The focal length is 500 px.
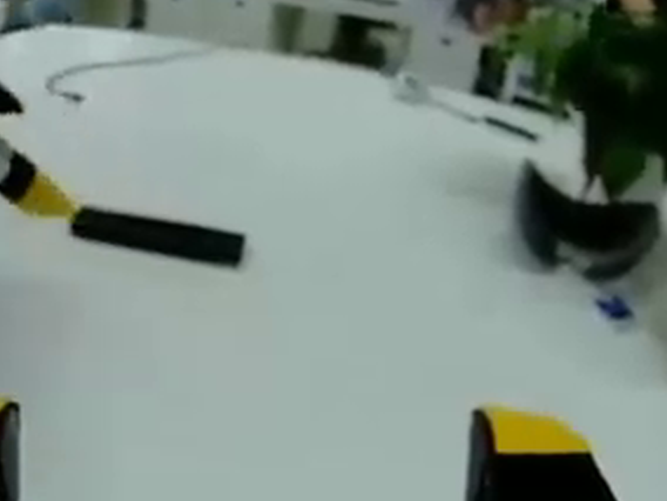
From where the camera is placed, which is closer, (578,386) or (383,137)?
(578,386)

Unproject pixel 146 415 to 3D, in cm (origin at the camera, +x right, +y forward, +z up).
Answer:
(-10.1, 26.0, -9.7)

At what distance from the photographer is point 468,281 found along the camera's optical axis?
442mm

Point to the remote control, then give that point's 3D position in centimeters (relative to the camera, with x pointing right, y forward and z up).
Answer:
(158, 238), at (-14.1, 38.6, 0.7)

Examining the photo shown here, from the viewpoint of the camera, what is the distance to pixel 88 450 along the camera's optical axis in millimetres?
228

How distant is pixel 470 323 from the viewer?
39.1 centimetres

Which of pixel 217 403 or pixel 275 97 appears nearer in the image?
pixel 217 403

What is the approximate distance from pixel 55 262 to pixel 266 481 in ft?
0.772

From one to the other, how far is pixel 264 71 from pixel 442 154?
437 mm

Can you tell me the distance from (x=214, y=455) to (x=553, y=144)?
84.9 cm

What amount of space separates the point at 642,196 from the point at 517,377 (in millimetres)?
268

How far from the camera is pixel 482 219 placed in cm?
55.1

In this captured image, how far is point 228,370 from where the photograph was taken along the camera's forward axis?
30.3cm

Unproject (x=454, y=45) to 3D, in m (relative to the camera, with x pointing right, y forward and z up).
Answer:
(0.671, 2.409, 1.037)

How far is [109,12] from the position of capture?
2832 mm

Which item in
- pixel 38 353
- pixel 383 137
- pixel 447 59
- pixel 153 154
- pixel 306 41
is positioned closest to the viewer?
pixel 38 353

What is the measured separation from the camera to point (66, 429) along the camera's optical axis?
0.768 ft

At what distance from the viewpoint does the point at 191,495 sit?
0.225 metres
